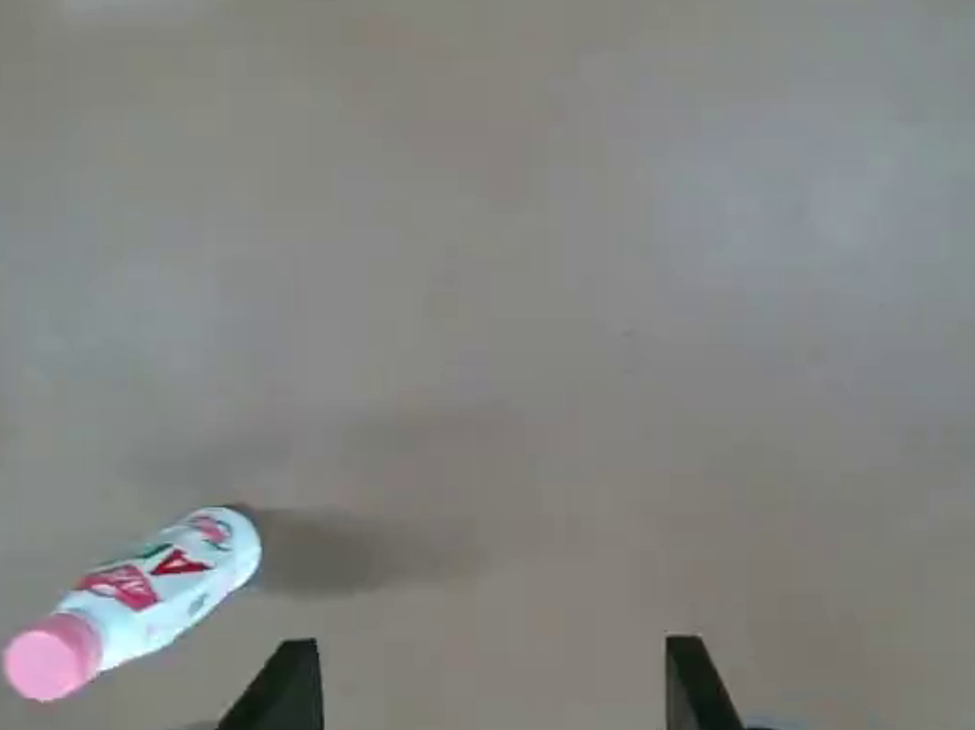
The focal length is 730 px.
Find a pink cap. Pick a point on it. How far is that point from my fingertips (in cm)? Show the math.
Where the fingertips would meet: pixel (498, 655), depth ≈ 15.6 cm
Pink cap: pixel (51, 659), depth ≈ 36.9 cm
Ahead = object depth - fingertip depth = 36.9 - 15.6 = 21.3 cm
Right of the fingertips ≈ -23.9 cm
Down from the fingertips ≈ 7.8 cm
Straight-line distance = √(ahead² + right² + down²) = √(21.3² + (-23.9)² + 7.8²) = 33.0 cm
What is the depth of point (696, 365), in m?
0.54
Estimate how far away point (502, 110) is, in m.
0.52
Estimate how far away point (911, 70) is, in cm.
50.7
